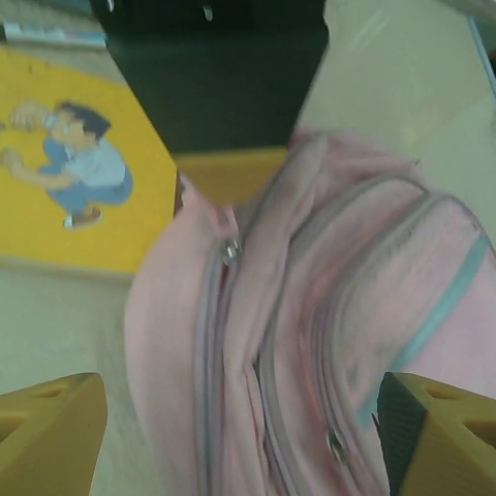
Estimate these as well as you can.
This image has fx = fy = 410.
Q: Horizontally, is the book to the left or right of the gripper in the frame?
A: left
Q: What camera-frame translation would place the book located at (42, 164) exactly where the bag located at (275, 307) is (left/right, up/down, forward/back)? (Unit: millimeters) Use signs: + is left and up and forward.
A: (-138, -80, -42)
